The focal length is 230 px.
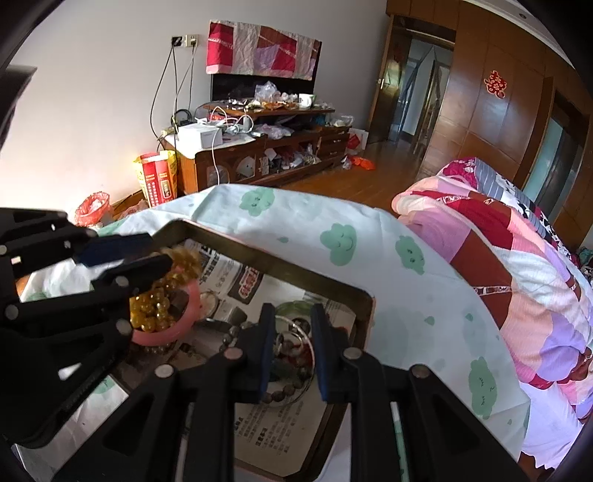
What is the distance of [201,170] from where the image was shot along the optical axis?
1.013m

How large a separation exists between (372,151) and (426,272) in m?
2.893

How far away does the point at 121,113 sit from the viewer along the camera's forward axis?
81.9 cm

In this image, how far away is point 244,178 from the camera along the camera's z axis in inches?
50.33

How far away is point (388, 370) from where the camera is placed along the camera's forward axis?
0.072m

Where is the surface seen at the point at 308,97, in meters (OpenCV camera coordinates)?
(0.123, -1.020, 1.235)

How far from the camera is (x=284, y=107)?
1.147 metres

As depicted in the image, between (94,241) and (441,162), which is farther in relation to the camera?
(441,162)

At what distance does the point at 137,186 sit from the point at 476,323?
163.9 cm

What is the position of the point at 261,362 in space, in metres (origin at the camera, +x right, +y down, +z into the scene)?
(-0.010, 0.041, 0.077)

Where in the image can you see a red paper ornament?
(495, 83)

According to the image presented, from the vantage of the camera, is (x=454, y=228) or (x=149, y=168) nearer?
(x=454, y=228)

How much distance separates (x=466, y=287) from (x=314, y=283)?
0.217 meters

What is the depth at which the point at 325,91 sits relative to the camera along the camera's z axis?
5.725ft

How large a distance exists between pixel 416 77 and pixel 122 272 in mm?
4874

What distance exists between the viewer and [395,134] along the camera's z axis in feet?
11.061

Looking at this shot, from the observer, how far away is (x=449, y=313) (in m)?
0.205

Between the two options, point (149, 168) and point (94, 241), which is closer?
point (94, 241)
